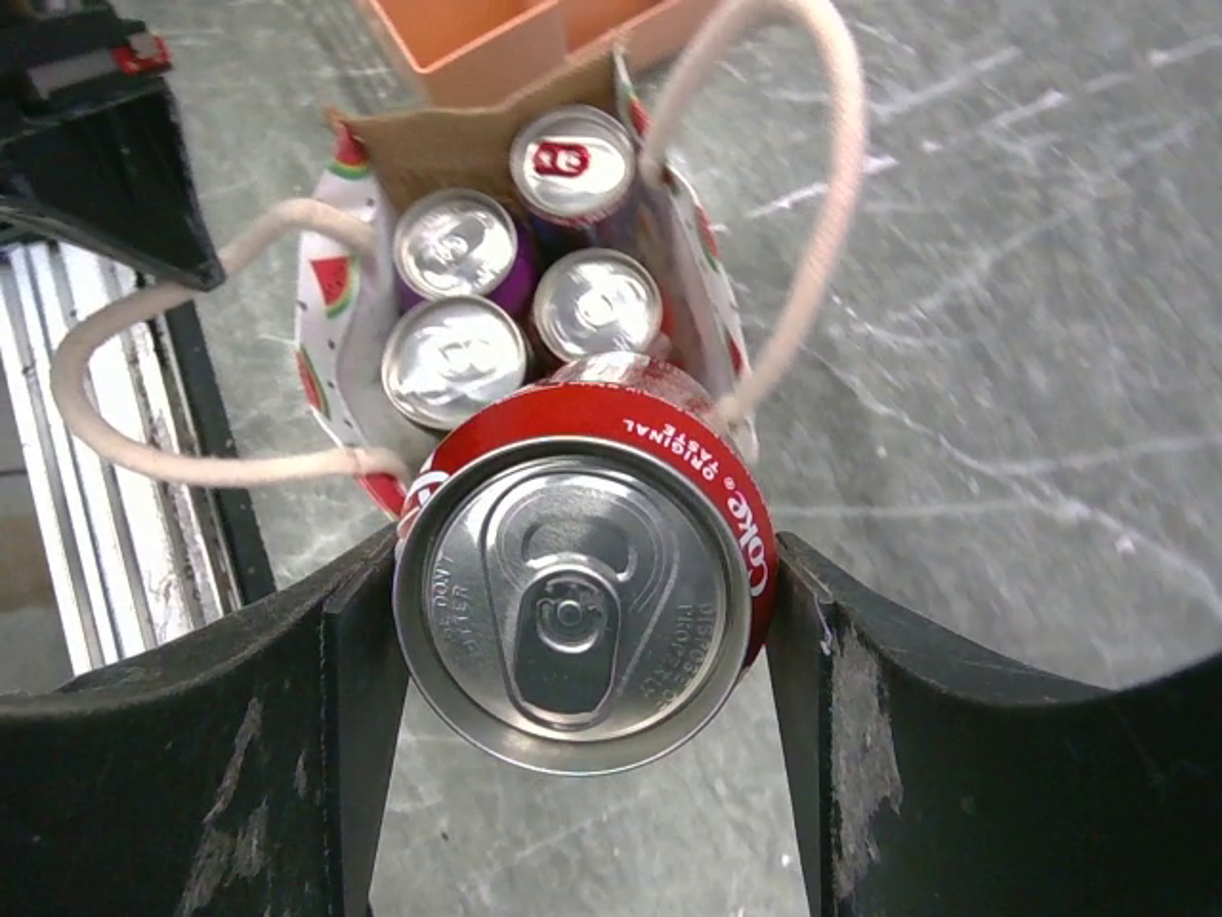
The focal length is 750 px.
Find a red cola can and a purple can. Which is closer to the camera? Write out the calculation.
Red cola can: at (587, 568), depth ≈ 11.5 cm
Purple can: at (461, 247), depth ≈ 33.1 cm
Depths: 11.5 < 33.1
Answer: red cola can
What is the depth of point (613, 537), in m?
0.117
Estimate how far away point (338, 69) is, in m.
0.481
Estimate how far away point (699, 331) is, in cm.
31.6
